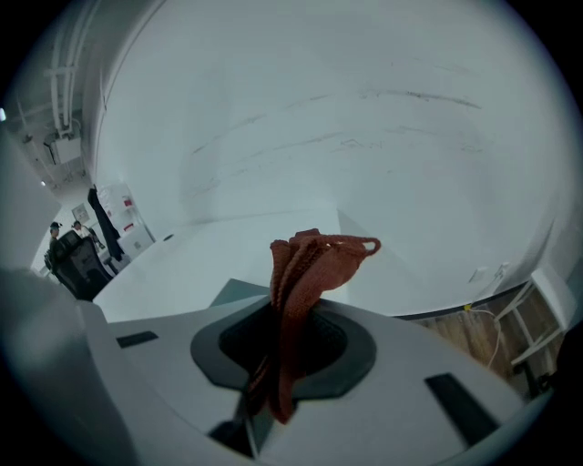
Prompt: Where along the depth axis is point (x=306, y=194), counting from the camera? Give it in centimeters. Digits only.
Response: 42.6

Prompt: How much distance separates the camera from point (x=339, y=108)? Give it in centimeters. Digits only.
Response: 27.8

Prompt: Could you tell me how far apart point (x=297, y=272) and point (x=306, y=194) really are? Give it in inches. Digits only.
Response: 14.5

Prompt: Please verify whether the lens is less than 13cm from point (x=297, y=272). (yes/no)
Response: Yes

